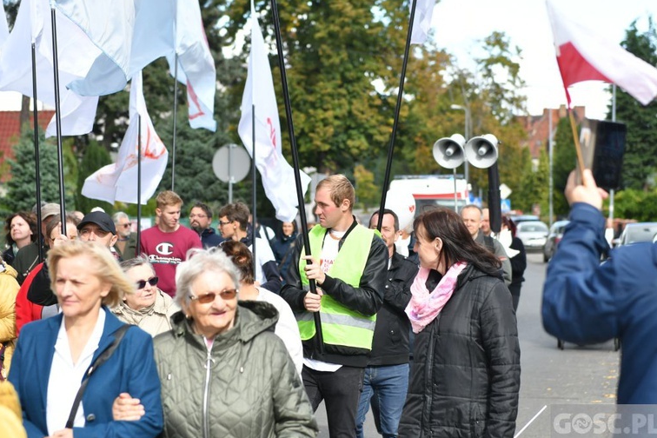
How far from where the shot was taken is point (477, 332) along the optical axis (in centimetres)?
495

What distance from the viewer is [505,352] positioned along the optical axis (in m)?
4.85

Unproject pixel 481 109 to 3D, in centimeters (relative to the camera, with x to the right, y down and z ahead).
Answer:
(759, -544, 5446)

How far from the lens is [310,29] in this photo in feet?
119

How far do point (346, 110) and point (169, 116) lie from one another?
574 inches

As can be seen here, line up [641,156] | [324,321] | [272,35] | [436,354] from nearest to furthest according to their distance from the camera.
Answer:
[436,354]
[324,321]
[272,35]
[641,156]

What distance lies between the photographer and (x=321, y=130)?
36.2 meters

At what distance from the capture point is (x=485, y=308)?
4956mm

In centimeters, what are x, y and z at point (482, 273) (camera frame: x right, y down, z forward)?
(71, 25, 507)

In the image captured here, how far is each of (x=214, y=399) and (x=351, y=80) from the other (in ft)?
110

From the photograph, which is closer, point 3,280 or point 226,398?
point 226,398

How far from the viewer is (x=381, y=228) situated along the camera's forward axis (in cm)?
848

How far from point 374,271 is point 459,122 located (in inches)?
1933

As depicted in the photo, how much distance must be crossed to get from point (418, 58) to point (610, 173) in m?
35.7

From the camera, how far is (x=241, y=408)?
403 centimetres

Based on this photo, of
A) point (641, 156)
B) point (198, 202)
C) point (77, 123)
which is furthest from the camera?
point (641, 156)

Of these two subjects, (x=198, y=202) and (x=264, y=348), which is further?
(x=198, y=202)

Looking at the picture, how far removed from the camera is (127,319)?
5536 millimetres

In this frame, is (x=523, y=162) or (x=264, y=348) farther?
(x=523, y=162)

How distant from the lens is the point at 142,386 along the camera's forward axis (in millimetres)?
3934

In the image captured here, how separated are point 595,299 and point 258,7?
113 ft

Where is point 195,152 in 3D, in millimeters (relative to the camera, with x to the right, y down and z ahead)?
(-5493, -2755, 45600)

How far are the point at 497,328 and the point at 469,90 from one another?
50.8 meters
